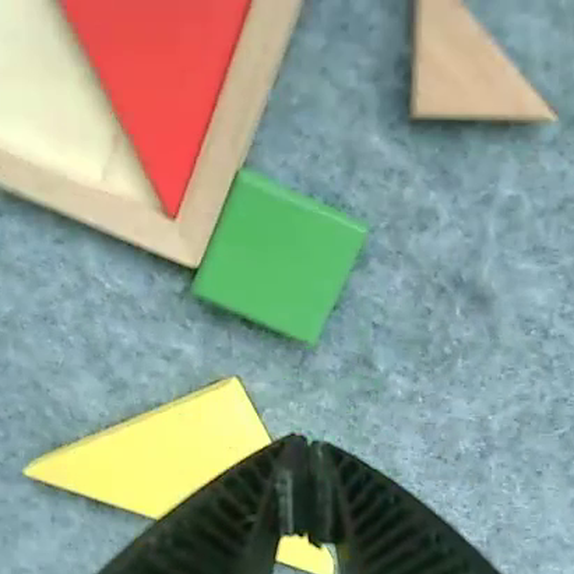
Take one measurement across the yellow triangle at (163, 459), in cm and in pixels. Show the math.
True size ~ 5.7 cm
Edge pixels: (81, 494), (260, 419)
Size in pixels = sqrt((260 - 81)**2 + (494 - 419)**2) = 194 px
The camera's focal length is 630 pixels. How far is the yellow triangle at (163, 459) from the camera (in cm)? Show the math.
Distance = focal length * true size / size in pixels = 630 * 5.7 / 194 = 18.5 cm
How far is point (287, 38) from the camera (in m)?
0.145
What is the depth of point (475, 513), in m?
0.194
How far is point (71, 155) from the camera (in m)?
0.158
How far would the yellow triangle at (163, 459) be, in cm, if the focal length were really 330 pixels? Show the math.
Distance = focal length * true size / size in pixels = 330 * 5.7 / 194 = 9.7 cm
